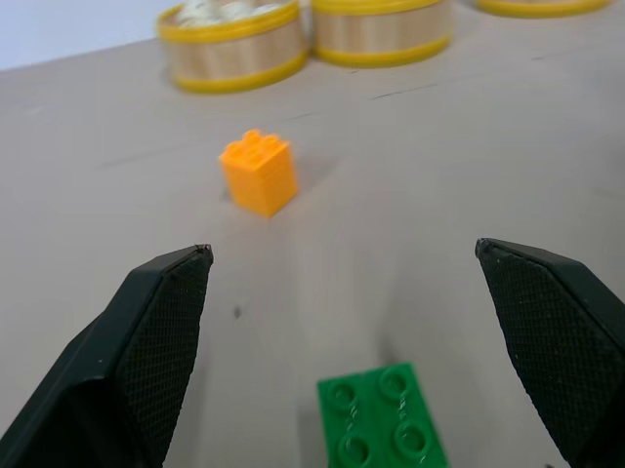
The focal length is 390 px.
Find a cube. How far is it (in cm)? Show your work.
Position in the image: (380, 415)
Edges: (325, 430), (430, 414)
Span in pixels = sqrt((430 - 325)^2 + (430 - 414)^2) = 106 px
True span: about 2.9 cm
Distance from the camera = focal length * true span / span in pixels = 390 * 2.9 / 106 = 10.7 cm
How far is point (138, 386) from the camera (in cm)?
6.1
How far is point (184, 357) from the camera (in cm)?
7.9
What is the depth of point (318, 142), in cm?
28.6
